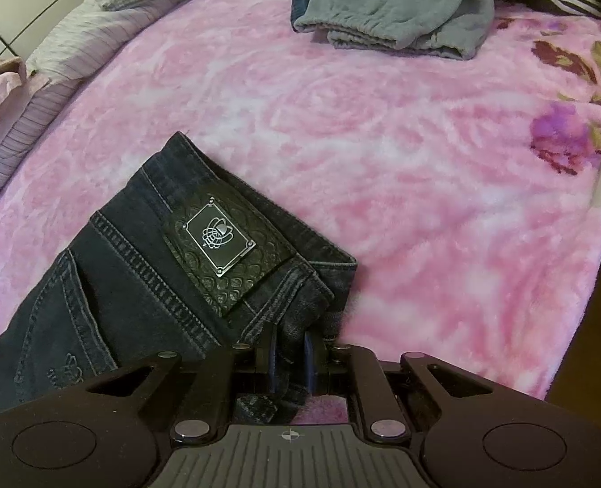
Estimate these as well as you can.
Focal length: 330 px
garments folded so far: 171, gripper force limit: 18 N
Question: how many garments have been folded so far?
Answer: 171 garments have been folded so far.

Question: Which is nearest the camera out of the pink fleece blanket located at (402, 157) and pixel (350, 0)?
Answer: The pink fleece blanket located at (402, 157)

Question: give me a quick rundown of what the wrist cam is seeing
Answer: A black two-jaw gripper is at the bottom of the frame, right at the edge of a pair of dark jeans lying on a mottled pink and white soft cover. More folded clothing sits at the top, with pale striped fabric at the upper left. A purple flower print shows on the right.

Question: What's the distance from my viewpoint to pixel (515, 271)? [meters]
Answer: 0.154m

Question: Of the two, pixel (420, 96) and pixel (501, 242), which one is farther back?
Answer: Pixel (420, 96)

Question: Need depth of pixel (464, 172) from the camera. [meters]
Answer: 0.187m

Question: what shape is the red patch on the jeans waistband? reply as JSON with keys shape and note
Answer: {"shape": "roughly rectangular", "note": "the patch is dark olive-green, not red, with a black metal-look plate on it"}

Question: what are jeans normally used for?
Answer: wearing on the legs

